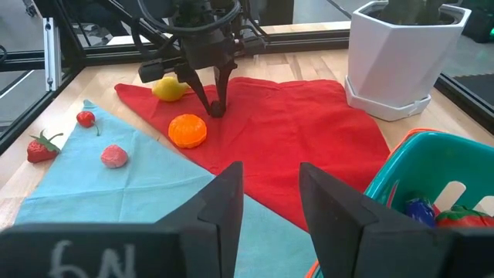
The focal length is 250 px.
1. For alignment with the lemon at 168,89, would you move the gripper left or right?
Left.
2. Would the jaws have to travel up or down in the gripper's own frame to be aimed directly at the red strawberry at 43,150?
Move down.
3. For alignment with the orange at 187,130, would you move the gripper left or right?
Left.
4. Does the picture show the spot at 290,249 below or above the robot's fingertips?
The spot at 290,249 appears below the robot's fingertips in the picture.
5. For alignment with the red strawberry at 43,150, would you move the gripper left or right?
Left.
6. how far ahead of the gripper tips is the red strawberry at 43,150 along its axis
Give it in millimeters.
Around 214 millimeters to go.
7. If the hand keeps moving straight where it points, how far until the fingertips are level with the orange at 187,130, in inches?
I'd say 9 inches.
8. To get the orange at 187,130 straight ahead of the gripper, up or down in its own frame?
The gripper should go down.
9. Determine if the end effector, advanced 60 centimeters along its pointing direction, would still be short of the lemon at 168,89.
No
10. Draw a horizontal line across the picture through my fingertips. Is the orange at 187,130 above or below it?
The orange at 187,130 appears above the fingertips in the picture.
